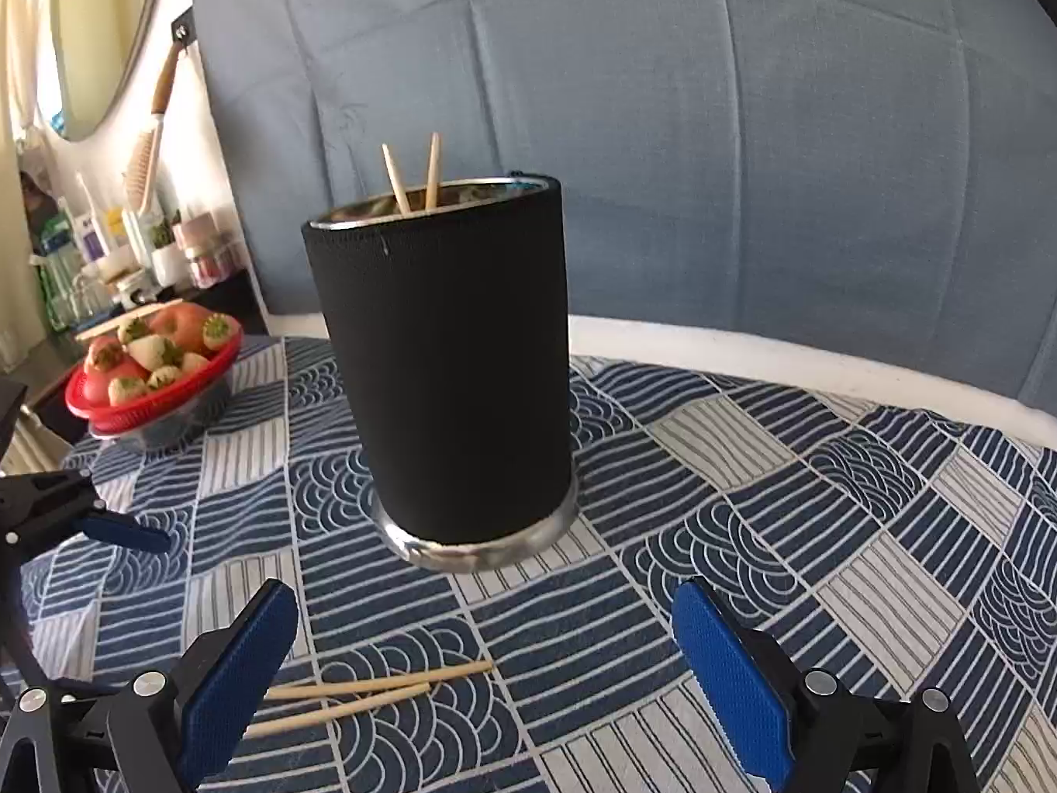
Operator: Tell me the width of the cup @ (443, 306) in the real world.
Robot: About 9.4 cm across.
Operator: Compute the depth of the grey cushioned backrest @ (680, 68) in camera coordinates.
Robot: The depth is 24.5 cm.
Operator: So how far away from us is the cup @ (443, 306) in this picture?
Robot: Close to 15.4 cm.
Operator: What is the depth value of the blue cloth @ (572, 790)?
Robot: Estimated at 13.6 cm.
